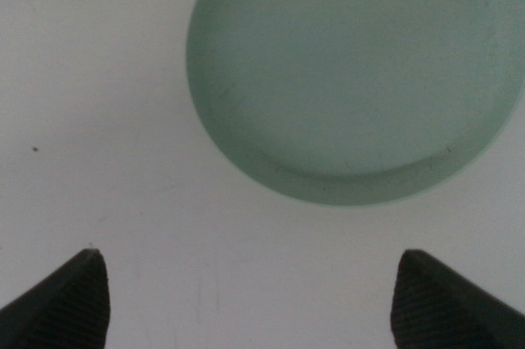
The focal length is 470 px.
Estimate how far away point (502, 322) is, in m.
0.082
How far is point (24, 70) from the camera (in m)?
0.312
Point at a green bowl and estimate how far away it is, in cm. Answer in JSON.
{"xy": [361, 83], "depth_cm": 27.2}
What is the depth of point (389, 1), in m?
0.275
